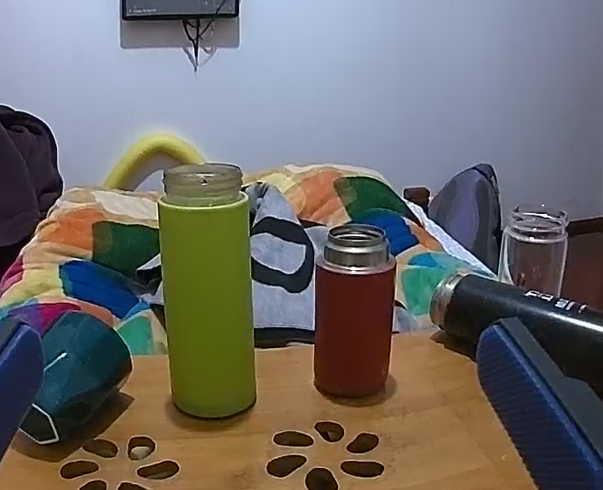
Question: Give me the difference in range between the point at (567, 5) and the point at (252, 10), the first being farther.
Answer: I'd say 26.8 centimetres.

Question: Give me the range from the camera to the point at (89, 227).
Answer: 88.6 centimetres.

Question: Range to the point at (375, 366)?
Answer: Roughly 39.4 centimetres.

